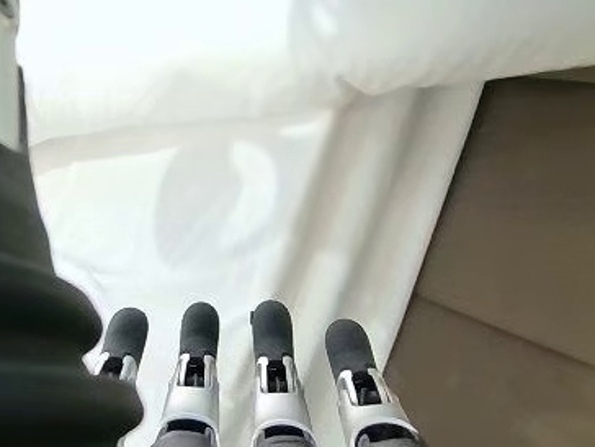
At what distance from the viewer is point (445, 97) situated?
396 millimetres

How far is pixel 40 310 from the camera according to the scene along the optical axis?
2.14 inches

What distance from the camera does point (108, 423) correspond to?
5.8 centimetres

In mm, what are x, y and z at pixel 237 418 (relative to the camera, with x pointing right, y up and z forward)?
(-48, -163, 392)

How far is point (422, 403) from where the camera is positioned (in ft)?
1.384

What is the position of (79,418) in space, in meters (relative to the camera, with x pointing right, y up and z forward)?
(-0.026, -0.024, 0.053)

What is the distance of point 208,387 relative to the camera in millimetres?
120

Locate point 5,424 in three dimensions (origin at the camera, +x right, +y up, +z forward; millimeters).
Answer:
(-30, -21, 44)

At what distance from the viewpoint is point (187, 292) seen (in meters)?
0.399

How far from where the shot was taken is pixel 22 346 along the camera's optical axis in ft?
0.172

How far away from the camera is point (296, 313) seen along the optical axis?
15.54 inches

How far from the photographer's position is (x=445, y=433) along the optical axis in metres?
0.409
